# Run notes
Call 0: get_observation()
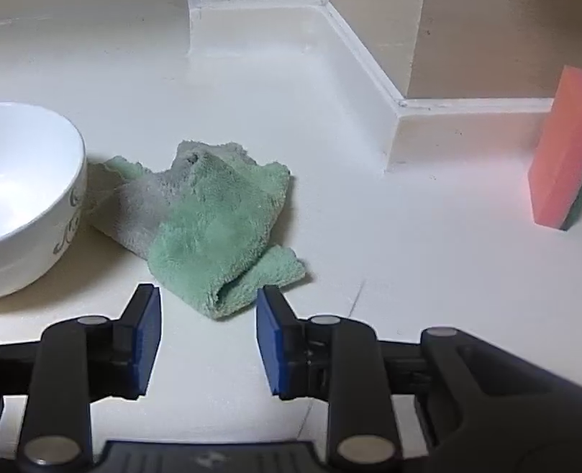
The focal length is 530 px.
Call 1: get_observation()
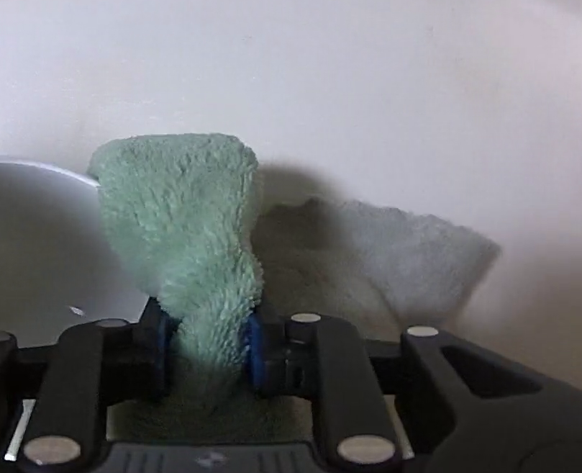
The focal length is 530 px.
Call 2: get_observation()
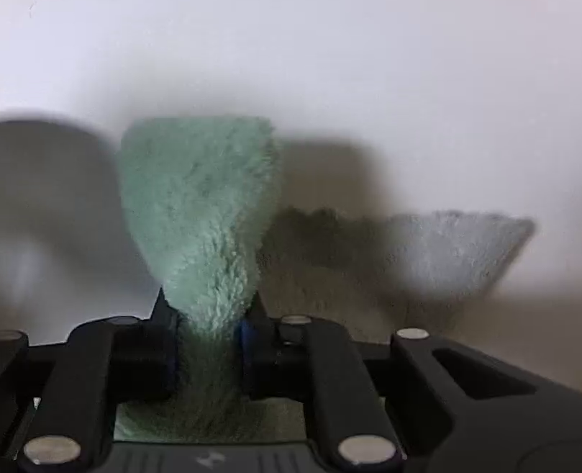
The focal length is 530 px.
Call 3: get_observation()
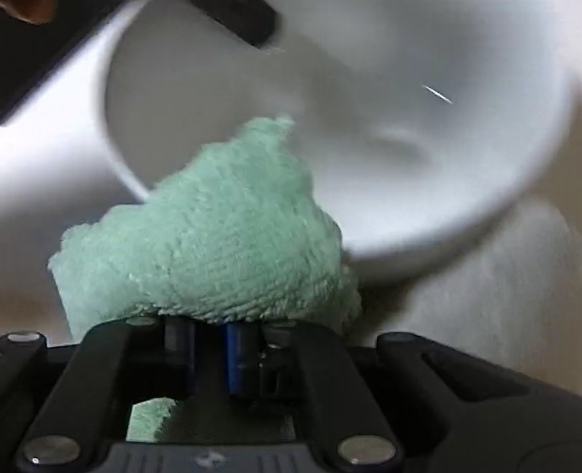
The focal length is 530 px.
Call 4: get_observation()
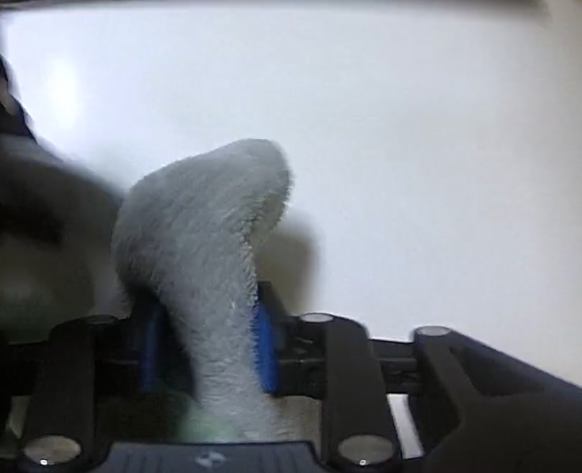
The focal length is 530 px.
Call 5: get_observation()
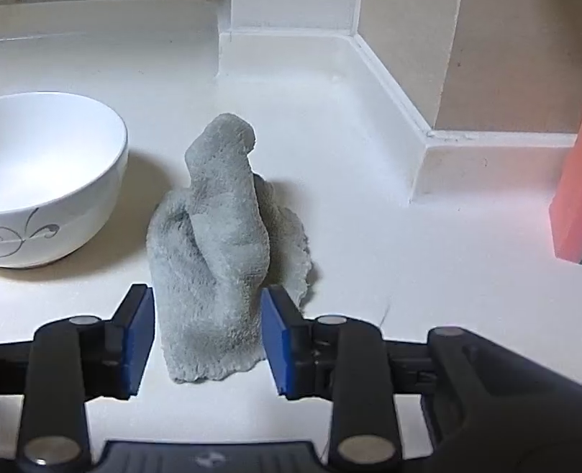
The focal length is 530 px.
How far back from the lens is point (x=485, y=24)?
36.1 centimeters

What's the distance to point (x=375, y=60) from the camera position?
53.0 centimeters

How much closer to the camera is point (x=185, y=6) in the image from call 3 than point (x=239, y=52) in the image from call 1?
5.4 centimeters

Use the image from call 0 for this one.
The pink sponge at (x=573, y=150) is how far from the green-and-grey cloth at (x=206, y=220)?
27.3 centimeters

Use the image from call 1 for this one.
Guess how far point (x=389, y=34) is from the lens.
26.8 centimeters

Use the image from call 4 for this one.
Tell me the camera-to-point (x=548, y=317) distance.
26.5 centimeters

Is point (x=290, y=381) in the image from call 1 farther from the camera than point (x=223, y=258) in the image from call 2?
no

